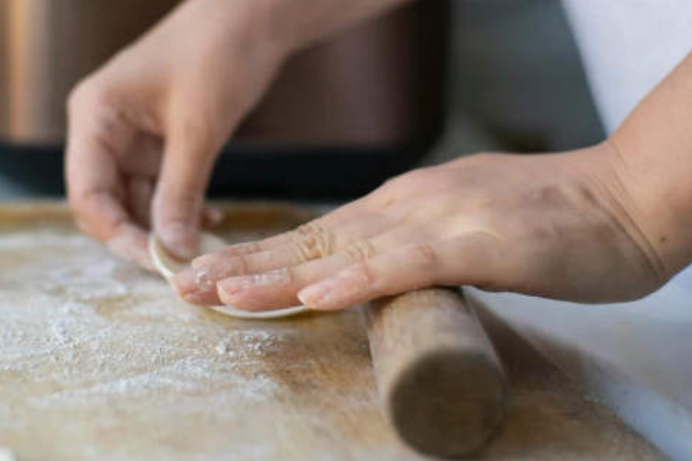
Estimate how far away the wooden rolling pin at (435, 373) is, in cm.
52.5
